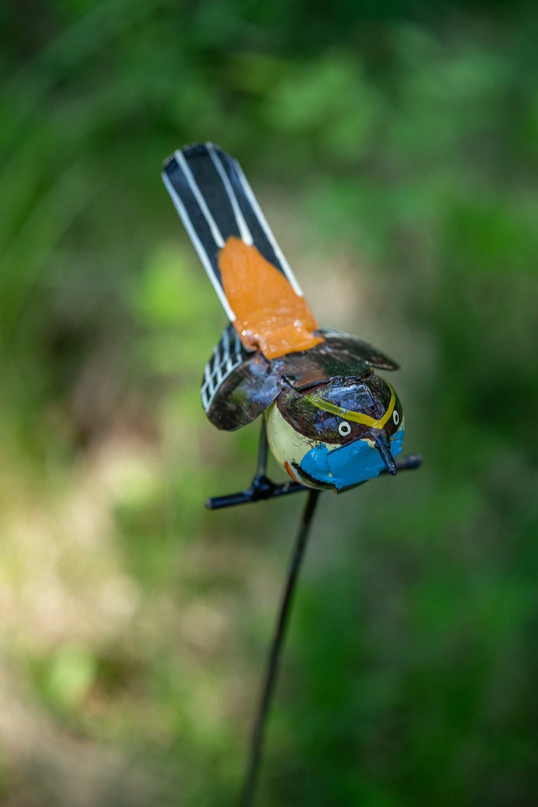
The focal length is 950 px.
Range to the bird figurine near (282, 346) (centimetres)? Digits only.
30.6
